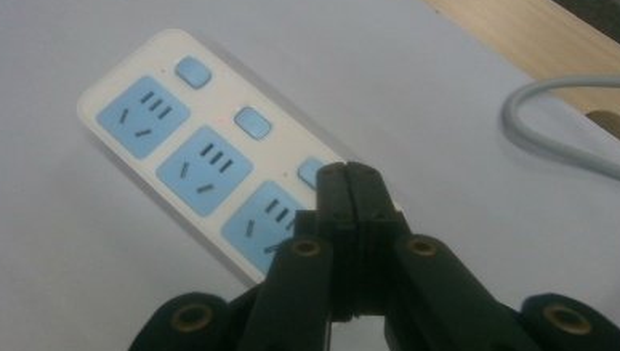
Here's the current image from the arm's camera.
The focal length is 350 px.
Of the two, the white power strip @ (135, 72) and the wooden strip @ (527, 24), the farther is the wooden strip.
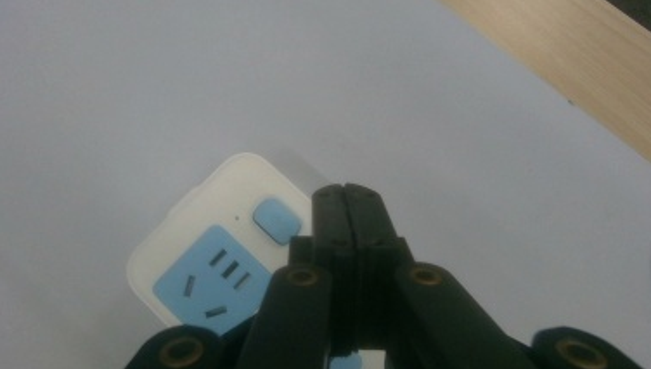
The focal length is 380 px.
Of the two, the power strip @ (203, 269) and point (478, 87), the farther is point (478, 87).
